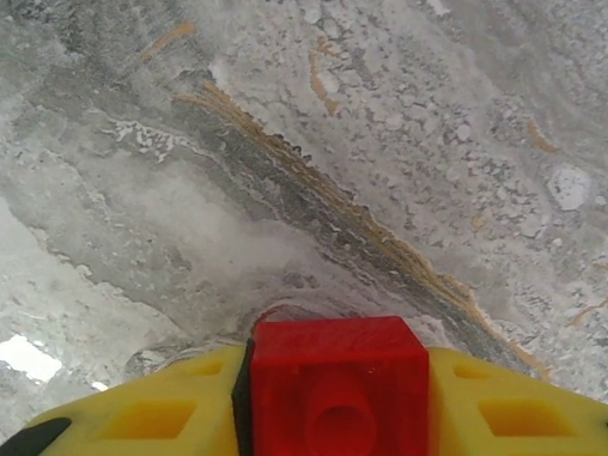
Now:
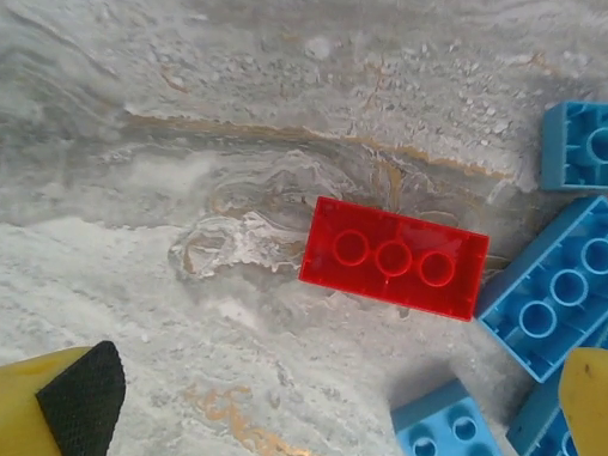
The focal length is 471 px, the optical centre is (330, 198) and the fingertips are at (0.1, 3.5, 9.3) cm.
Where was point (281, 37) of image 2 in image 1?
[532, 133]
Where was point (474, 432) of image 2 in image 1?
out of view
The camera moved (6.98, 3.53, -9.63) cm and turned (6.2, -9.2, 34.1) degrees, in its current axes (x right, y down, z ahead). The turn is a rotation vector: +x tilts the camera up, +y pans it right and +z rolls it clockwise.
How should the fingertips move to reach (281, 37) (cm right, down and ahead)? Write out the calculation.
Same point in image 1: (532, 133)
Lens distortion: small
Without the rotation = (532, 133) rotated by (-6.2, 9.2, -34.1) degrees = (556, 49)
Shift in x = 556 − 281 = 275 px
Pixels from centre = 556 − 330 = 226 px
Depth = (focal length × move right − pixels from centre × move ahead) / shift = (471 × 6.98 − 226 × (-9.63)) / 275 = (3287.58 − (-2176.38)) / 275 = 5463.96 / 275 = 19.9 cm
Right of the camera = (x − centre x) × depth / focal length = (281 − 330) × 19.9 / 471 = -2.1 cm
Down from the camera = (y − centre y) × depth / focal length = (37 − 198) × 19.9 / 471 = -6.8 cm
Offset = (right, down, depth) − fingertips = (-2.1, -6.8, 19.9) − (0.1, 3.5, 9.3) = (-2.2, -10.3, 10.6) cm
Would closing now pinch that exact spot? no
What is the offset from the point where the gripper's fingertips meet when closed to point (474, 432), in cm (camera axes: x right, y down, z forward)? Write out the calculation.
Same point in image 1: out of view, so can't triangulate
Estimated depth ≈ 16.8 cm
Right of the camera = (x − centre x) × depth / focal length = (474 − 330) × 16.8 / 471 = 5.1 cm
Down from the camera = (y − centre y) × depth / focal length = (432 − 198) × 16.8 / 471 = 8.3 cm
Offset = (right, down, depth) − fingertips = (5.1, 8.3, 16.8) − (0.1, 3.5, 9.3) = (5.0, 4.8, 7.5) cm
Would closing now pinch that exact spot? no
